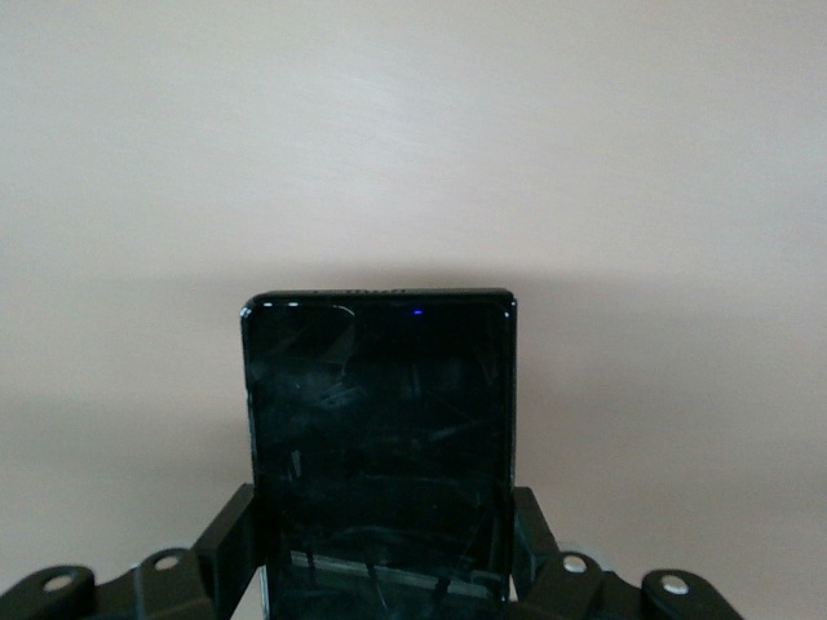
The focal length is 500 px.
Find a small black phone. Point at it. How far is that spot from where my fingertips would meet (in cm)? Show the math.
Where the fingertips would meet: pixel (386, 504), depth ≈ 16.4 cm
Small black phone: pixel (380, 390), depth ≈ 13.0 cm
Forward = object depth - fingertip depth = 13.0 - 16.4 = -3.4 cm
Right of the fingertips ≈ 0.1 cm
Down from the fingertips ≈ -4.3 cm
Straight-line distance = sqrt(forward^2 + right^2 + down^2) = sqrt((-3.4)^2 + 0.1^2 + (-4.3)^2) = 5.5 cm
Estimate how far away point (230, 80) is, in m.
0.208
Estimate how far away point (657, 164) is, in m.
0.217
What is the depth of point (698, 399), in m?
0.240
